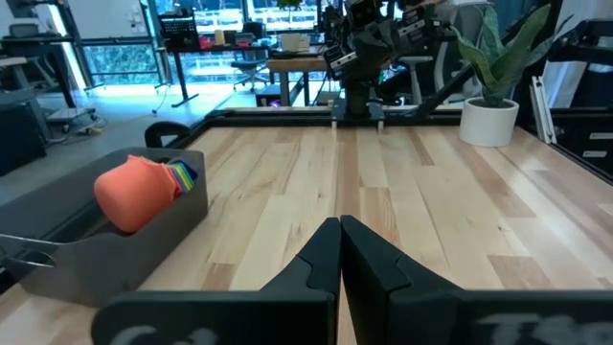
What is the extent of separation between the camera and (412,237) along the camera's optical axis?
35.8cm

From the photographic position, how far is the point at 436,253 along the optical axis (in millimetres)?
330

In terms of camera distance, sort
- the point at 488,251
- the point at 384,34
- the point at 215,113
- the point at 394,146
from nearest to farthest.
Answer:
the point at 488,251 < the point at 384,34 < the point at 394,146 < the point at 215,113

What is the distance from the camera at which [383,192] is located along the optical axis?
18.14 inches

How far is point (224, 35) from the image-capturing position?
336.6 centimetres

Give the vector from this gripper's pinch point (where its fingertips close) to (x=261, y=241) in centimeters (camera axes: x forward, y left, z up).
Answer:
(24.3, 6.4, -5.6)

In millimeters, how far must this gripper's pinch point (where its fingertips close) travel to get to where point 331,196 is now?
341

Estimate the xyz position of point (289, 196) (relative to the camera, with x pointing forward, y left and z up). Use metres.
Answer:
(0.450, 0.028, -0.031)

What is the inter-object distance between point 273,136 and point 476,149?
0.440 meters

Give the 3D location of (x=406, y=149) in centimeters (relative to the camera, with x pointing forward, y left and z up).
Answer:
(63.3, -19.9, 5.2)

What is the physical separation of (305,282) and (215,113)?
854 millimetres

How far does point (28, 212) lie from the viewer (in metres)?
0.325

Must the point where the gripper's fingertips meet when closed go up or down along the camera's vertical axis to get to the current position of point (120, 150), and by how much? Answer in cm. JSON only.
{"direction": "up", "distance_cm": 5.3}

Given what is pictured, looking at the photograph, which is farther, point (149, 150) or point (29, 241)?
point (149, 150)

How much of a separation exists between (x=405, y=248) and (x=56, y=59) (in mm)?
5057

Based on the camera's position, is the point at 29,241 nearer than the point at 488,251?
Yes

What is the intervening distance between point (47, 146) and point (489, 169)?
4.245 metres

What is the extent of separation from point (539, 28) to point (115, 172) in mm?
662

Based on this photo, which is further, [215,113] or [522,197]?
[215,113]

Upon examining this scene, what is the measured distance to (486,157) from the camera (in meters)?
0.588

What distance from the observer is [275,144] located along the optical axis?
67.6 cm

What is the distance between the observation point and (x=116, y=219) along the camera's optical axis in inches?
14.27

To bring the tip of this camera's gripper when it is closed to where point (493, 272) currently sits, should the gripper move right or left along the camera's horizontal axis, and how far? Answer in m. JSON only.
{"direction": "right", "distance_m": 0.170}

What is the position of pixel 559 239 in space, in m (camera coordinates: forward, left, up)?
(0.349, -0.285, -0.073)

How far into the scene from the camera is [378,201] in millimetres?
436

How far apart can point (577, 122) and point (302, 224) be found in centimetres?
71.6

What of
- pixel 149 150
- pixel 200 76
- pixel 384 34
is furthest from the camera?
pixel 200 76
